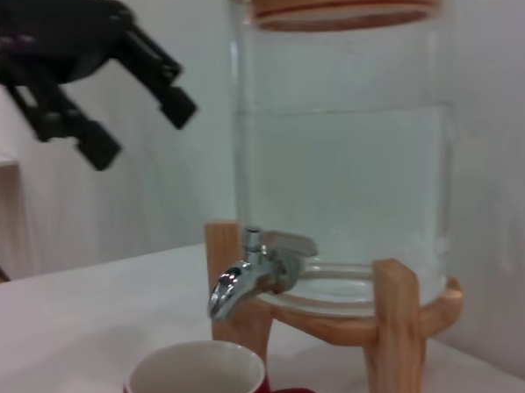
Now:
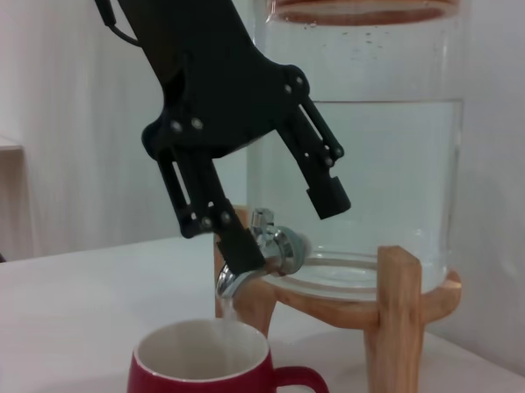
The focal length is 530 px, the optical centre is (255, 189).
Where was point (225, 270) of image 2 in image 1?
[217, 291]
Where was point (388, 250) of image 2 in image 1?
[383, 264]
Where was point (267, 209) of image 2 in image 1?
[259, 226]
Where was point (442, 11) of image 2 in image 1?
[424, 13]
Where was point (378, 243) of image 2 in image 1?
[374, 255]
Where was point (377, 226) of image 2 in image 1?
[372, 239]
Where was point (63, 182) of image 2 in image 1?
[60, 195]
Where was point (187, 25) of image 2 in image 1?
moved
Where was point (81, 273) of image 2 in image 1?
[77, 291]
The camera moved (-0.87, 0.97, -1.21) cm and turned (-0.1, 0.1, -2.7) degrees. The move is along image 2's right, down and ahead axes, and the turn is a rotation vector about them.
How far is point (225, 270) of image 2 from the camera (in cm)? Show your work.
In image 1: (217, 291)
Lens distortion: small
Corrected for the turn = (217, 291) rotated by (0.1, -0.1, 2.7) degrees = (211, 288)
Shift in y = 288 - 270 = 18 px
Pixels from centre = 288 - 189 = 99 px
Depth = (focal length * move down - pixels from centre * move ahead) / shift = (530 * 0.97 - 99 * (-1.21)) / 18 = (514.1 - (-119.79)) / 18 = 633.89 / 18 = 35.2 cm
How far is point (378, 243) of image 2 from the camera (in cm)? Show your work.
In image 1: (374, 255)
Lens distortion: small
Corrected for the turn = (374, 255) rotated by (0.1, -0.1, 2.7) degrees = (370, 260)
Shift in y = 260 - 243 = 17 px
Pixels from centre = 260 - 189 = 71 px
Depth = (focal length * move down - pixels from centre * move ahead) / shift = (530 * 0.97 - 71 * (-1.21)) / 17 = (514.1 - (-85.91)) / 17 = 600.01 / 17 = 35.3 cm
